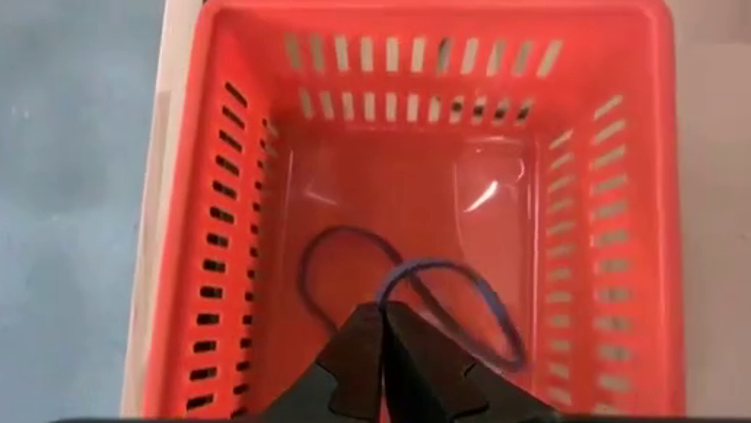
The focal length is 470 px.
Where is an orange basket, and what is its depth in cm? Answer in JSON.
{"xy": [630, 196], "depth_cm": 10.9}
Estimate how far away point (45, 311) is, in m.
1.084
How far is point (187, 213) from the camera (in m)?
0.113
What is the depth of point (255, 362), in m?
0.149
